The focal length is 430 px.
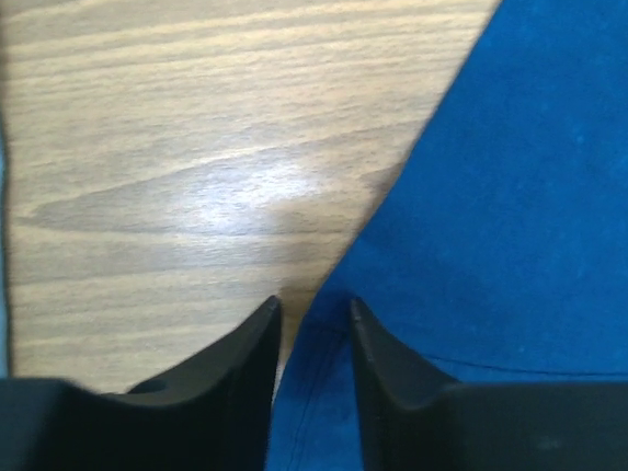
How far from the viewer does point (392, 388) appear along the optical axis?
69 mm

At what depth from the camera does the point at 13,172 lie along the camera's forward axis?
0.504 feet

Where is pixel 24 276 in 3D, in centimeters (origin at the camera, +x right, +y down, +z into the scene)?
(-10.6, 1.5, 15.9)

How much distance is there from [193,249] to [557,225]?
124mm

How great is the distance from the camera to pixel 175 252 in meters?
0.154

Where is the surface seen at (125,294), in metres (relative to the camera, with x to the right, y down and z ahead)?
(-0.068, 0.021, 0.157)

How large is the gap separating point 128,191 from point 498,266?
5.11 inches

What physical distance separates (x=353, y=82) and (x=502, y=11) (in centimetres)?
5.0

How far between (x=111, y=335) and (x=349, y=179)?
10.5cm

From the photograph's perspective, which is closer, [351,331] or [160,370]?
[351,331]

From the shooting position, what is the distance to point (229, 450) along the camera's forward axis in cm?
7.6

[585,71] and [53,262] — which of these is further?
[53,262]

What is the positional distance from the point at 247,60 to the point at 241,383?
10.4 centimetres

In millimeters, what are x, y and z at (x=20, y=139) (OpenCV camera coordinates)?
(-101, -33, 152)

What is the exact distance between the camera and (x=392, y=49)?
0.138 metres

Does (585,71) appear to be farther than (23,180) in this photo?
No

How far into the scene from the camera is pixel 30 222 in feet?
0.512

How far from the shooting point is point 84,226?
0.155 metres

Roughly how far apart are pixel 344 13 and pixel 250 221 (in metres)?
0.074

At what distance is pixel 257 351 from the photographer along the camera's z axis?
0.101 meters

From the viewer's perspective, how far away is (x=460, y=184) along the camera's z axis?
0.460 feet
